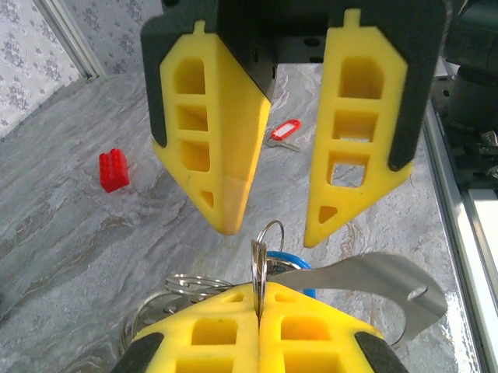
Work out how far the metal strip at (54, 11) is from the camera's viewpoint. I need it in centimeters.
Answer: roughly 66.9 centimeters
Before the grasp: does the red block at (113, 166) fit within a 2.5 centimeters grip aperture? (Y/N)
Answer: N
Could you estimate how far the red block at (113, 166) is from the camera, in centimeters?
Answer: roughly 40.9 centimeters
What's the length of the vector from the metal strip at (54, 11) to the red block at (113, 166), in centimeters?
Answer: roughly 51.2 centimeters
